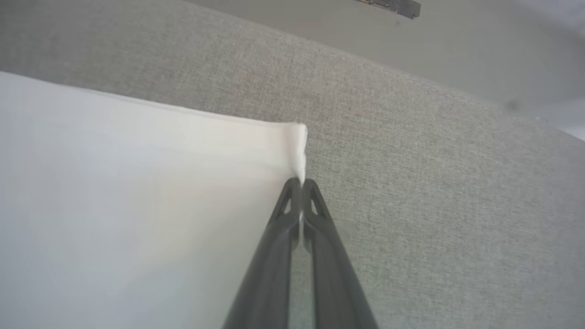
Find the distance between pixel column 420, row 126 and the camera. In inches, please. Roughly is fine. 6in.
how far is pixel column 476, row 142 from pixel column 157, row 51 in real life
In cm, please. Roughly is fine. 23cm.
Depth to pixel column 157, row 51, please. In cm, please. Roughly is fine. 15cm.
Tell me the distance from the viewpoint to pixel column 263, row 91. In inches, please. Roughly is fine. 6in.
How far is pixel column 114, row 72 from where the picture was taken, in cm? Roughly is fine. 14cm.
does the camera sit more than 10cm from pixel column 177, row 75 Yes.
